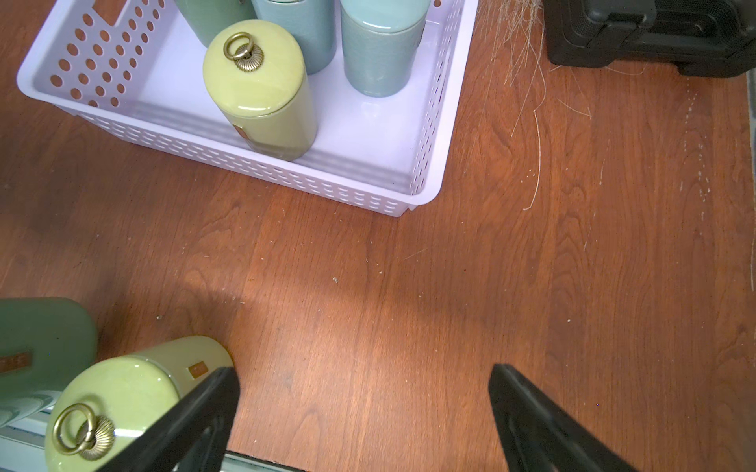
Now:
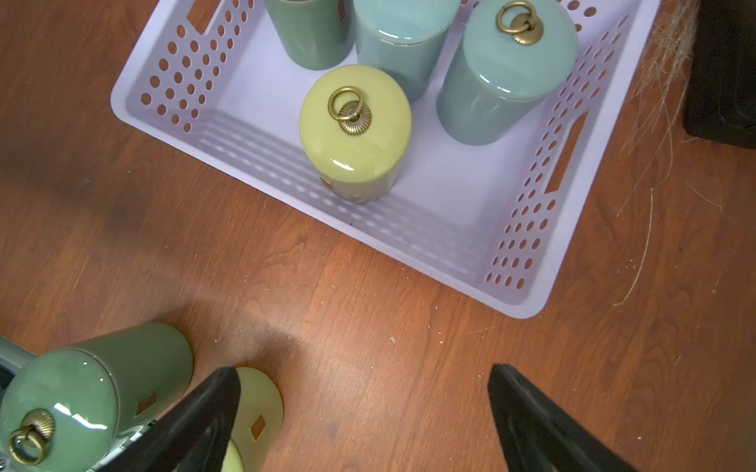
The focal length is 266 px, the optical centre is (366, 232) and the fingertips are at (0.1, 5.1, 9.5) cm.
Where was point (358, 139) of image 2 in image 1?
[254, 75]
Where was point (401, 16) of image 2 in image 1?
out of view
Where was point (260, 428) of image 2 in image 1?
[200, 371]
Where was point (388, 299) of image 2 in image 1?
[325, 243]
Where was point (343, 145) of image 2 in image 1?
[241, 82]
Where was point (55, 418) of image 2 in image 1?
out of view
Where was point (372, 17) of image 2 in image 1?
out of view
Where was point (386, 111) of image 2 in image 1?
[276, 49]
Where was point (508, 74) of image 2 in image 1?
[383, 10]
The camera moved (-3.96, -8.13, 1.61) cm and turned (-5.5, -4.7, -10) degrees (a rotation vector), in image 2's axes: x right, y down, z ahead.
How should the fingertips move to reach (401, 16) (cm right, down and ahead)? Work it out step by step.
Same point in image 1: out of view, so can't triangulate
Estimated depth ≈ 18.5 cm
Right of the camera ≈ 2.5 cm
Down from the camera ≈ -14.1 cm
Offset = (right, down, depth) - fingertips = (2.5, -14.1, 18.5) - (0.1, 5.1, 9.5) = (2.4, -19.2, 9.0) cm
If I closed now, would that point be between the fingertips? no
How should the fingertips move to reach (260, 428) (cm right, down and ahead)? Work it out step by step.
Same point in image 1: (200, 371)
Lens distortion: small
Without the rotation = (200, 371) rotated by (5.5, 4.7, 10) degrees = (217, 308)
Disparity in y = 308 - 428 = -120 px
Pixels from centre = 308 - 232 = 76 px
Depth = (focal length × move down - pixels from centre × move ahead) / disparity = (266 × (-8.13) - 76 × 1.61) / (-120) = (-2162.58 - 122.36) / (-120) = -2284.94 / (-120) = 19.0 cm
Right of the camera ≈ -7.6 cm
Down from the camera ≈ 13.1 cm
Offset = (right, down, depth) - fingertips = (-7.6, 13.1, 19.0) - (0.1, 5.1, 9.5) = (-7.7, 8.0, 9.5) cm
If I closed now, would that point be between the fingertips? no
